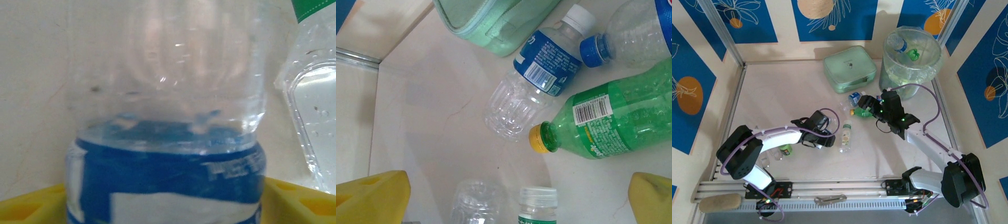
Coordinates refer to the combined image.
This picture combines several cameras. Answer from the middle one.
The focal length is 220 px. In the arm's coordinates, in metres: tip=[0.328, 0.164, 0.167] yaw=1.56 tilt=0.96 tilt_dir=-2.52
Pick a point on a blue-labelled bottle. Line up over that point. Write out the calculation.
Blue-labelled bottle: at (543, 66)
Where the gripper would land: (624, 171)
Gap right in the image ~ -0.048 m
Gap up in the image ~ 0.098 m
Image right, in the arm's axes = (cos(yaw), sin(yaw)) = (cos(1.56), sin(1.56)) = (0.011, 1.000)
Image up, in the arm's axes = (-sin(yaw), cos(yaw)) = (-1.000, 0.011)
Move = gap right * image right + gap up * image up = -0.048 * (0.011, 1.000) + 0.098 * (-1.000, 0.011) = (-0.099, -0.047) m
Target = tip + move = (0.328, 0.164) + (-0.099, -0.047) = (0.229, 0.117) m
Length of the move = sqrt((-0.099)**2 + (-0.047)**2) = 0.110 m
Lined up before the move (within 0.02 m)? 0.110 >= 0.02, so no
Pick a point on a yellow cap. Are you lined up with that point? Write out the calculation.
Yellow cap: at (537, 138)
Where the gripper would land: (624, 171)
Gap right in the image ~ -0.066 m
Gap up in the image ~ 0.031 m
Image right, in the arm's axes = (cos(yaw), sin(yaw)) = (cos(1.56), sin(1.56)) = (0.011, 1.000)
Image up, in the arm's axes = (-sin(yaw), cos(yaw)) = (-1.000, 0.011)
Move = gap right * image right + gap up * image up = -0.066 * (0.011, 1.000) + 0.031 * (-1.000, 0.011) = (-0.032, -0.066) m
Target = tip + move = (0.328, 0.164) + (-0.032, -0.066) = (0.296, 0.098) m
Length of the move = sqrt((-0.032)**2 + (-0.066)**2) = 0.073 m
Lined up (within 0.02 m)? 0.073 >= 0.02, so no
